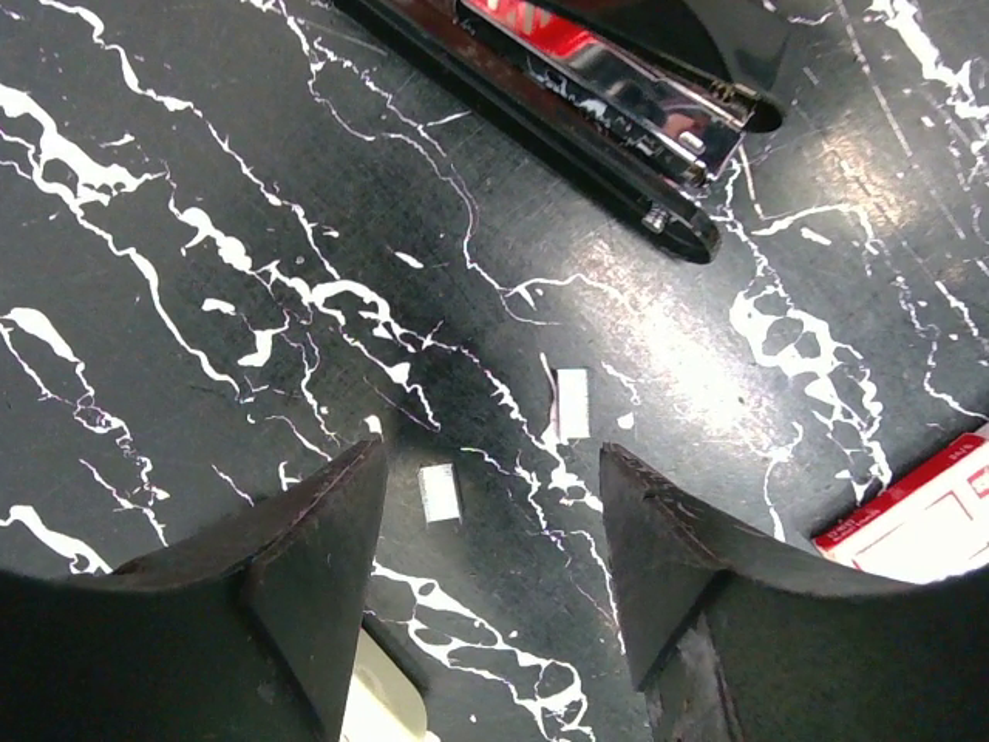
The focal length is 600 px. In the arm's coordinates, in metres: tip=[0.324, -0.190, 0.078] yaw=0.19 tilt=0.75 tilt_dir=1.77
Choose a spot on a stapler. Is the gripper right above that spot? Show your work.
Stapler: at (637, 93)
Spot straight below the gripper: (490, 409)
Error right in the picture: about 0.043 m
Error up in the picture: about 0.101 m
Picture right, in the arm's axes = (cos(yaw), sin(yaw)) = (cos(0.19), sin(0.19)) = (0.982, 0.189)
Picture up, in the arm's axes = (-sin(yaw), cos(yaw)) = (-0.189, 0.982)
Move = error right * picture right + error up * picture up = 0.043 * (0.982, 0.189) + 0.101 * (-0.189, 0.982) = (0.023, 0.107) m
New position = tip + move = (0.324, -0.190) + (0.023, 0.107) = (0.347, -0.083) m
Distance to move = sqrt(0.023^2 + 0.107^2) = 0.109 m
Lined up (within 0.02 m)? 0.109 >= 0.02, so no
